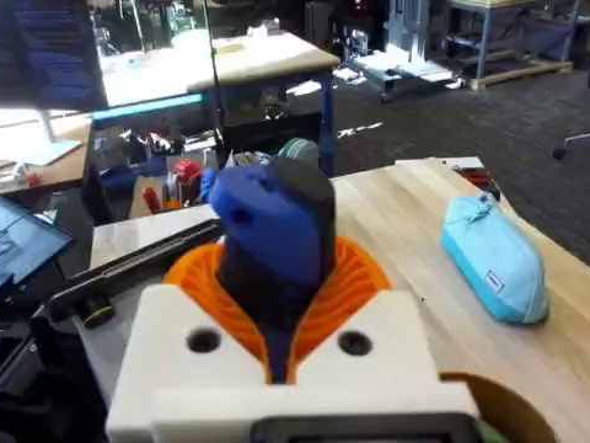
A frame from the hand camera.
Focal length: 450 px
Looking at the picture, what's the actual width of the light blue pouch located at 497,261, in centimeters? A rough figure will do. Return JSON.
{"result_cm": 11}
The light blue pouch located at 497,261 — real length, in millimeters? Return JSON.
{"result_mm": 231}
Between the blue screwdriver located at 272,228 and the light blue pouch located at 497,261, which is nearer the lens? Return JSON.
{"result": "blue screwdriver"}
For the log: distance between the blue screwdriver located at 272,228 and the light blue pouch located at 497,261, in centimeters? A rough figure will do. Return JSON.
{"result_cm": 59}
